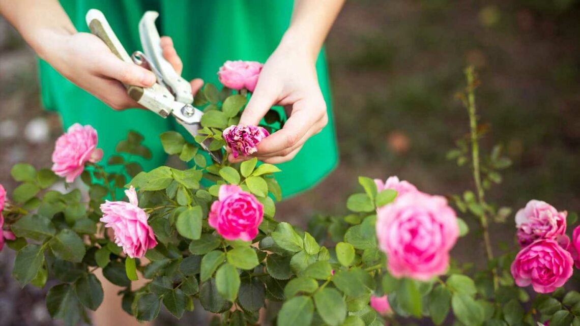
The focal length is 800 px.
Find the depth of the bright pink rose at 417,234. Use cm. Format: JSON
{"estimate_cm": 59.6}

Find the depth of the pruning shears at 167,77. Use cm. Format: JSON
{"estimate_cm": 84.8}

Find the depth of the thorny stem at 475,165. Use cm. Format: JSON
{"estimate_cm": 95.9}

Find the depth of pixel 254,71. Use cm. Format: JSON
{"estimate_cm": 83.0}

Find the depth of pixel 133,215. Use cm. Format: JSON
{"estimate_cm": 68.1}

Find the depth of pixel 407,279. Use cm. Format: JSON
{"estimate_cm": 61.3}

